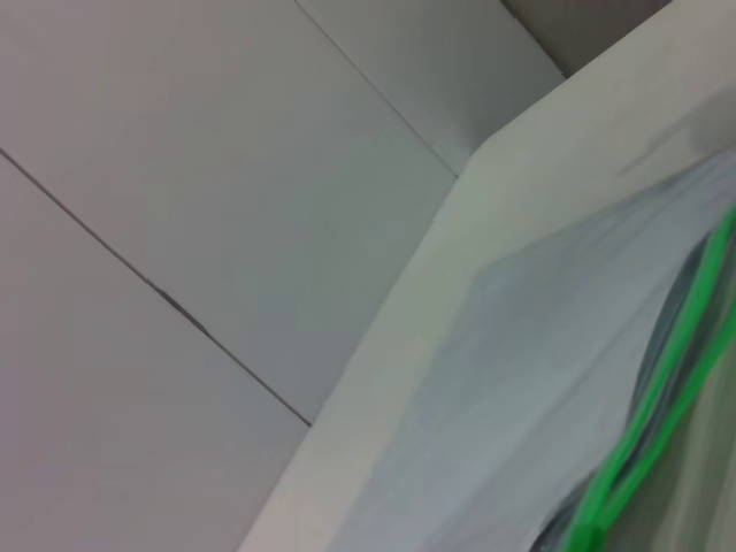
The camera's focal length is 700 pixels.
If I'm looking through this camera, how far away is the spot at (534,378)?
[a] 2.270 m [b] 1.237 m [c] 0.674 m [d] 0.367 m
d
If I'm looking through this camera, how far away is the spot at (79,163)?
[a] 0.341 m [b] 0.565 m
b
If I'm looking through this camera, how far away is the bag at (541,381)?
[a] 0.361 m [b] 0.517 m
a
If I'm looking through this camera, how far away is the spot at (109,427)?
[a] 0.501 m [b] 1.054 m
a
